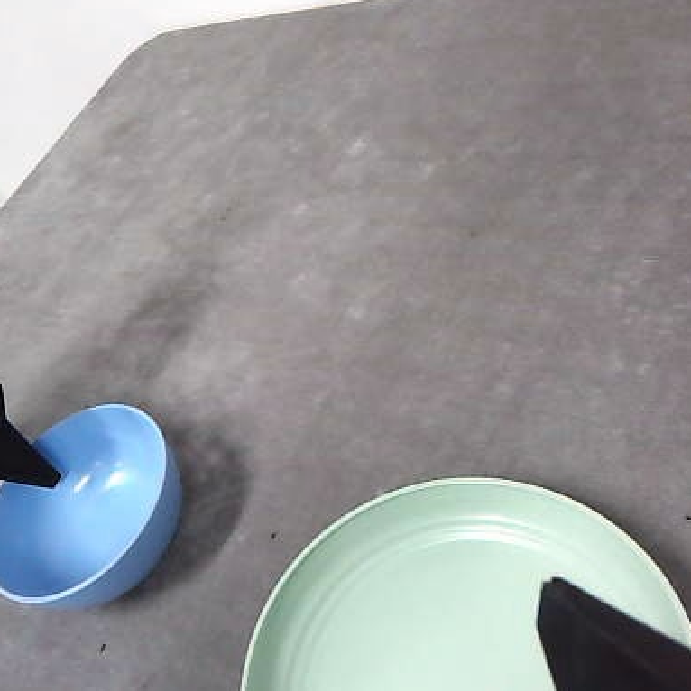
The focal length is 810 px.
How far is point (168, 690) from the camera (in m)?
0.442
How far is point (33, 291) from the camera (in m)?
0.758
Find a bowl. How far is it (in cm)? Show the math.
Location: (71, 543)
Opposite edges: (15, 599), (158, 426)
Span in pixels = √((158 − 15)² + (599 − 426)²) = 224 px
Real span ≈ 13.0 cm
Distance = focal length × real span / span in pixels = 810 × 13.0 / 224 = 47.0 cm
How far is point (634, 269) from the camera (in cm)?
45.4
